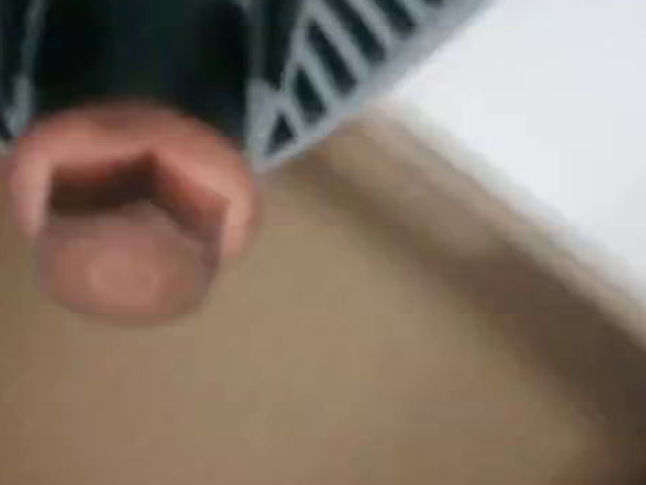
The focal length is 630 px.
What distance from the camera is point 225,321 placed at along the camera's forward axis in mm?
264

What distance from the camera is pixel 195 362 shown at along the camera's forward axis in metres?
0.263

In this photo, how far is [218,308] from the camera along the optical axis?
0.866 ft

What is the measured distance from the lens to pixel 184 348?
0.263 m
